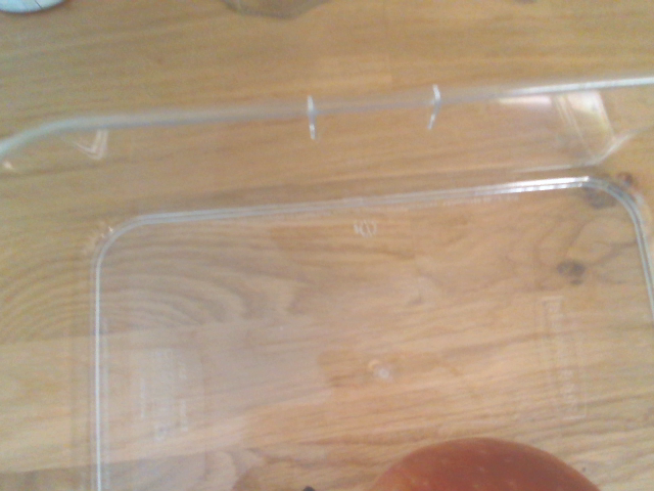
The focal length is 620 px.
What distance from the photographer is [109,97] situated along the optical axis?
0.932ft

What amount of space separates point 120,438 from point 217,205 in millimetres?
105

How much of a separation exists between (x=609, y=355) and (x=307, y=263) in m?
0.14

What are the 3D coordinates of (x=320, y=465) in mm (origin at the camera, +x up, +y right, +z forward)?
(-93, -3, 256)

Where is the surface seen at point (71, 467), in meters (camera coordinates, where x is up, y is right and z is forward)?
(-0.093, -0.105, 0.255)

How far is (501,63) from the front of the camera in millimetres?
289

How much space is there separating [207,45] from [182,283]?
0.366 ft

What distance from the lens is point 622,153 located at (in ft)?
0.93

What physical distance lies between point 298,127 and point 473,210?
87mm

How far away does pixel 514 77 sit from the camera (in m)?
0.29

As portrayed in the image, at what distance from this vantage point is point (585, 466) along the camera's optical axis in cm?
25.7

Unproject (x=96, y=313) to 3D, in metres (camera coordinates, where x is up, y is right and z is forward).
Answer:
(-0.032, -0.099, 0.267)

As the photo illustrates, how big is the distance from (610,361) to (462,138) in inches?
4.54

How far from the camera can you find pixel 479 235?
0.901ft

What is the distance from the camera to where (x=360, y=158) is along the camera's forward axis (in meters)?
0.28

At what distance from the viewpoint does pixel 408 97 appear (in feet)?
0.93

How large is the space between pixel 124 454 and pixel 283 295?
0.300 feet

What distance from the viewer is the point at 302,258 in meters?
0.27
